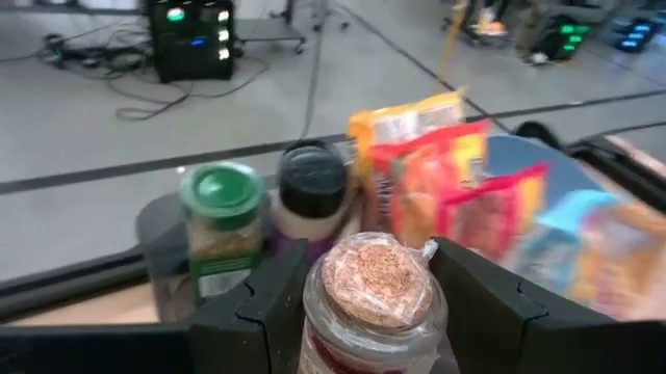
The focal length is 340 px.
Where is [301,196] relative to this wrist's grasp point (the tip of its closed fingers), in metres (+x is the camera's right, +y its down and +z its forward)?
(-0.030, -0.015, 0.082)

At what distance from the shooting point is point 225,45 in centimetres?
210.4

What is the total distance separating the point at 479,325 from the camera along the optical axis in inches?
2.92

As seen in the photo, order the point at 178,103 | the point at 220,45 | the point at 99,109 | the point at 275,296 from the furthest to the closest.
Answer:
1. the point at 220,45
2. the point at 178,103
3. the point at 99,109
4. the point at 275,296

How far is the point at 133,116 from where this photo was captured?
5.607 feet

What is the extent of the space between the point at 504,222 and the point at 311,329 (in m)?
0.178

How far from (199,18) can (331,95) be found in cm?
91.8

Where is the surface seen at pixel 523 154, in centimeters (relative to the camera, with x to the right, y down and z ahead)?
(21.8, -4.2, 38.8)

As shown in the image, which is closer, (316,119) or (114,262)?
(114,262)

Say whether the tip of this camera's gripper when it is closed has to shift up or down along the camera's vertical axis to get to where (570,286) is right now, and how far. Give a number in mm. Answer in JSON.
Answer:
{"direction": "down", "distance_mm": 26}

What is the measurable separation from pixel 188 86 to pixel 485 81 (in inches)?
99.73

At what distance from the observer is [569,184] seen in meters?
0.368

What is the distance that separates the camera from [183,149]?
5.291ft

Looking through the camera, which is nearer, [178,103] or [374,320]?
[374,320]

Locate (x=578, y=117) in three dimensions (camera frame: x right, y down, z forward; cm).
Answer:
(210.8, -63.3, 290.5)

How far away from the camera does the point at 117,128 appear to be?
1.620 m

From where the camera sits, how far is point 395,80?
106.96 inches

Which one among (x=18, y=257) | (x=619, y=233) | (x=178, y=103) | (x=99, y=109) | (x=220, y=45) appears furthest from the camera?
(x=220, y=45)

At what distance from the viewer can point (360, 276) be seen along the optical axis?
3.41 inches

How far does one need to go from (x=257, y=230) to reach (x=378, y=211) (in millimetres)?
90

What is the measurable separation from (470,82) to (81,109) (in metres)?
2.870

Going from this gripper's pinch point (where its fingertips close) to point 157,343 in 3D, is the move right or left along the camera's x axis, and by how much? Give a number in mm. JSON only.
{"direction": "left", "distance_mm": 29}

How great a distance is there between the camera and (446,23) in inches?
167.33

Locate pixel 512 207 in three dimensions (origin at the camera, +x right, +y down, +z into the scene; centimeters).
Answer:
(11.6, 1.1, 22.1)

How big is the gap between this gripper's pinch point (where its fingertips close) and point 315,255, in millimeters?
123

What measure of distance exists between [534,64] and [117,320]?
448.6 cm

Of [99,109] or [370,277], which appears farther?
[99,109]
